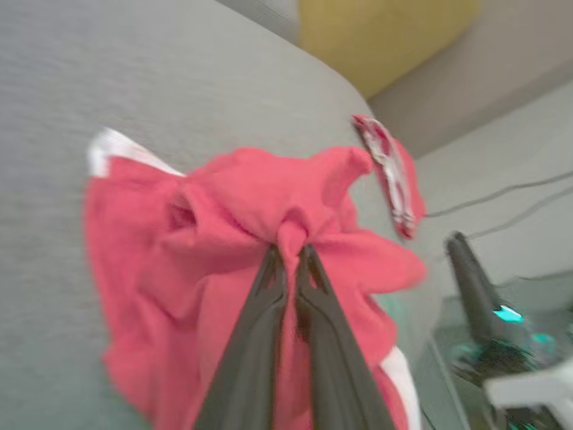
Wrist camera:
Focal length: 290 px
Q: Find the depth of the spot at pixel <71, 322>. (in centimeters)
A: about 12 centimetres
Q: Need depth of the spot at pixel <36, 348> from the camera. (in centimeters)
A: about 10 centimetres
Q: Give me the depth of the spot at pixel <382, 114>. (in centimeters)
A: about 86 centimetres
